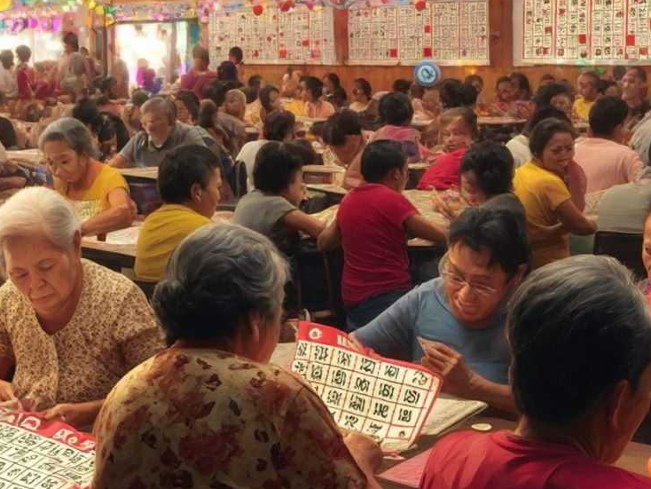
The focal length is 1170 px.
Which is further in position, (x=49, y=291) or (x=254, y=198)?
(x=254, y=198)

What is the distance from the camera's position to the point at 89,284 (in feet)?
9.99

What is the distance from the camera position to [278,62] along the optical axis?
13.4m

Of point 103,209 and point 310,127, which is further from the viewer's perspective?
point 310,127

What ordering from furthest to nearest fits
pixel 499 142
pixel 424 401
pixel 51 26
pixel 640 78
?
pixel 51 26 → pixel 640 78 → pixel 499 142 → pixel 424 401

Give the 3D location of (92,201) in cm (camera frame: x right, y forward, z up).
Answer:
(-113, 567, 21)

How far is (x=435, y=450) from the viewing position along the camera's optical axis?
6.19ft

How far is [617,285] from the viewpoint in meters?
1.68

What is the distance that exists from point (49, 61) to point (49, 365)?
15.7 meters

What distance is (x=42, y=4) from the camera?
1881 cm

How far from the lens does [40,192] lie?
300cm

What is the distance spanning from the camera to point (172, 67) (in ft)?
50.0

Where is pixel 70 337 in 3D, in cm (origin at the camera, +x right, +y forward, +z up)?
(-65, 300, -24)

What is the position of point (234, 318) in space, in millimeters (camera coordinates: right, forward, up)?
(-151, 1943, -121)

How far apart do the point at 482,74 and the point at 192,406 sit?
9777 millimetres

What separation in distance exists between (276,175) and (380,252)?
2.17 feet

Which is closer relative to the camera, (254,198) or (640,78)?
(254,198)

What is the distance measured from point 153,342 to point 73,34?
13677 millimetres

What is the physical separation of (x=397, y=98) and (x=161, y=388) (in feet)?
19.2

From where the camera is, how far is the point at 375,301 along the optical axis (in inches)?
192

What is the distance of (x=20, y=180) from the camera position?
6822mm

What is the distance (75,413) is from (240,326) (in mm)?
962

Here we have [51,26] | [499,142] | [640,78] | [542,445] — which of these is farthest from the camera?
[51,26]
